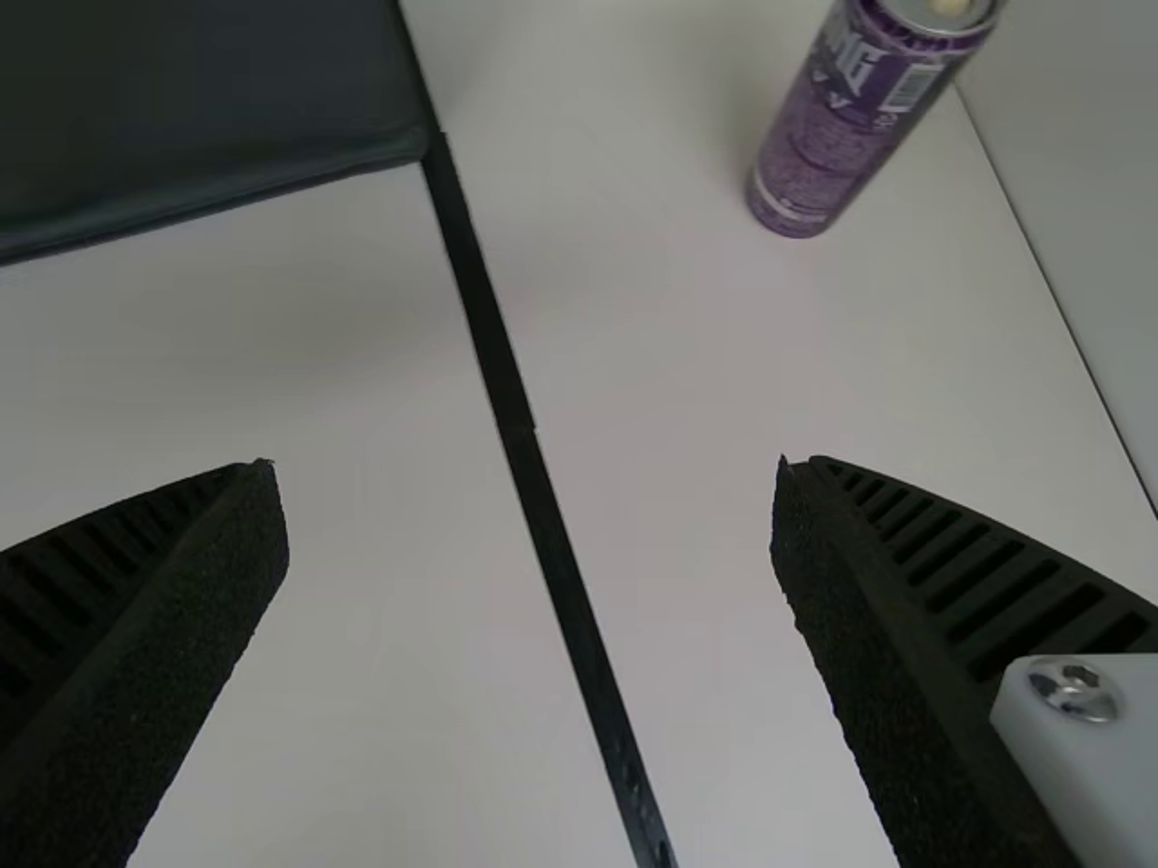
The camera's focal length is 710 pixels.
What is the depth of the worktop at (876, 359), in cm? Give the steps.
Physical size ≈ 29.7 cm
Endpoints: (550, 467), (1053, 302)
Size in pixels = sqrt((1053 - 550)^2 + (467 - 302)^2) = 529 px
Distance = focal length * physical size / size in pixels = 710 * 29.7 / 529 = 39.9 cm
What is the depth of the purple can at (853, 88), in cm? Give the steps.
Physical size ≈ 5.6 cm
Endpoints: (808, 51), (908, 133)
Size in pixels = sqrt((908 - 808)^2 + (133 - 51)^2) = 129 px
Distance = focal length * physical size / size in pixels = 710 * 5.6 / 129 = 30.8 cm
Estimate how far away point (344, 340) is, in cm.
37.0
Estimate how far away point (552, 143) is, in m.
0.398
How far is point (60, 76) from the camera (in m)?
0.283
